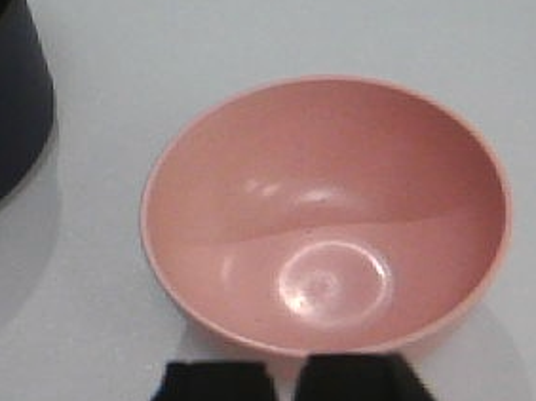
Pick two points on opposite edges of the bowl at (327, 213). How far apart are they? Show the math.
Physical span ≈ 13.7 cm
Edge pixels: (141, 217), (510, 217)
Span in the image = 510 - 141 = 369 px
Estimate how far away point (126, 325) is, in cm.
38.7
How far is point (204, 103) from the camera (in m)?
0.478
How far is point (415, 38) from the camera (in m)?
0.500
